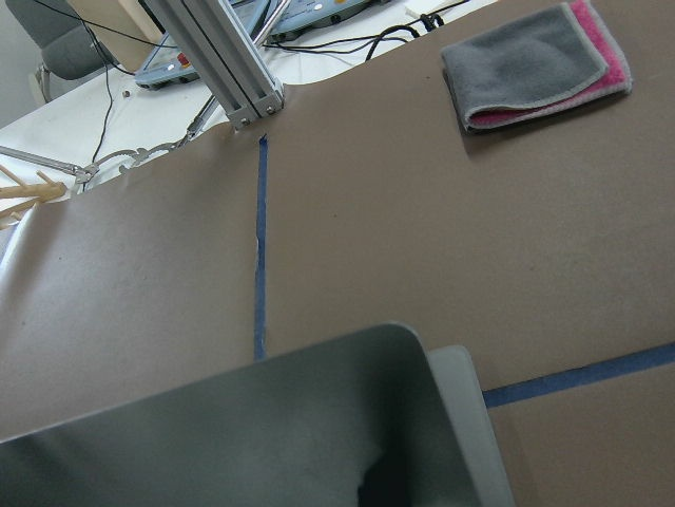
### Seen from the camera, which is farther off, point x=343, y=113 or point x=127, y=79? Reply in plain English.
Farther: point x=127, y=79

### Seen from the camera, which is farther off, point x=340, y=166 or point x=479, y=95? Reply in plain English.
Farther: point x=340, y=166

### Seen from the camera, which is farther off, point x=431, y=114 or point x=462, y=405? Reply in plain English.
Farther: point x=431, y=114

### What's the depth of point x=213, y=181 in this frame? Reply in plain English.
The camera is 0.537 meters from point x=213, y=181.

### I need the actual distance from point x=127, y=79 to point x=343, y=113, not the on-screen one. Reply in plain English.
That's roughly 0.838 meters.

